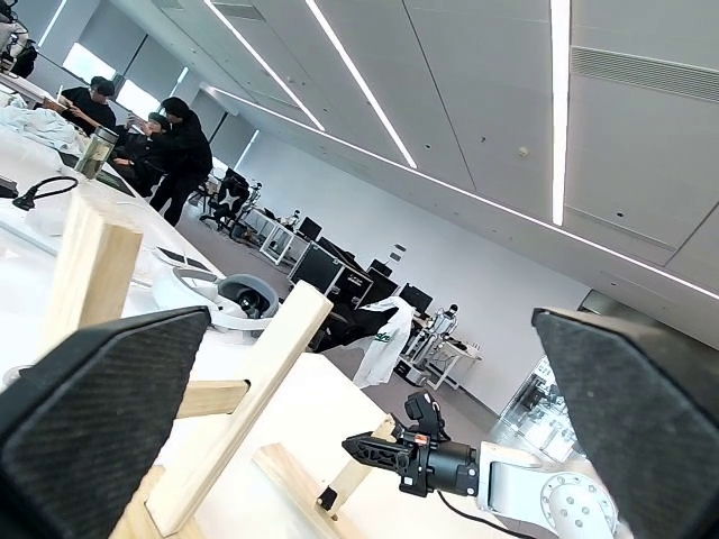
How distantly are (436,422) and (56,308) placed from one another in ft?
1.053

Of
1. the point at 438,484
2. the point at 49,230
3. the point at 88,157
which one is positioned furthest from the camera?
the point at 88,157

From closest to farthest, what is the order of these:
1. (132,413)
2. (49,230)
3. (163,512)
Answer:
(132,413) → (163,512) → (49,230)

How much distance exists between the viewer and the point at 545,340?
83 millimetres

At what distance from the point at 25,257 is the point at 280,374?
535 millimetres

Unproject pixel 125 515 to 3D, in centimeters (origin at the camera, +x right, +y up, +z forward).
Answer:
(-18.4, -16.9, 25.8)

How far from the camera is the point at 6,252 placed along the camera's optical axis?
20.15 inches

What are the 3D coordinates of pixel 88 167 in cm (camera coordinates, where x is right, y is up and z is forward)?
(-95.7, 43.4, 116.7)

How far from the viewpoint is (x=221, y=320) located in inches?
25.39

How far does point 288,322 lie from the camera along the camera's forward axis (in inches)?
11.54

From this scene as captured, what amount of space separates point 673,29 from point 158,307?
2427 mm

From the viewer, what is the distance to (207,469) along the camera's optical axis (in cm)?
26.7

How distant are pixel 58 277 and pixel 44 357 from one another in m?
0.141

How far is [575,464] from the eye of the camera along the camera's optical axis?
1.016 feet

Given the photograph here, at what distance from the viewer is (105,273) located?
15.2cm

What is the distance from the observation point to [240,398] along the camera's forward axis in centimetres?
27.6

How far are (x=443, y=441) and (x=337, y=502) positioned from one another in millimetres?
147

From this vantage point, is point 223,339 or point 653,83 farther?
point 653,83

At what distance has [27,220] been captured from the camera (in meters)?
0.566

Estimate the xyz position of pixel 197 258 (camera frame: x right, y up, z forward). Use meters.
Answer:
(-0.534, 0.111, 1.070)

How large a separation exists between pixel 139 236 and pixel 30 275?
0.515 metres

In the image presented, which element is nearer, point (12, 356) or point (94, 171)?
point (12, 356)

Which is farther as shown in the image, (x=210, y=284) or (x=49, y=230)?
(x=210, y=284)
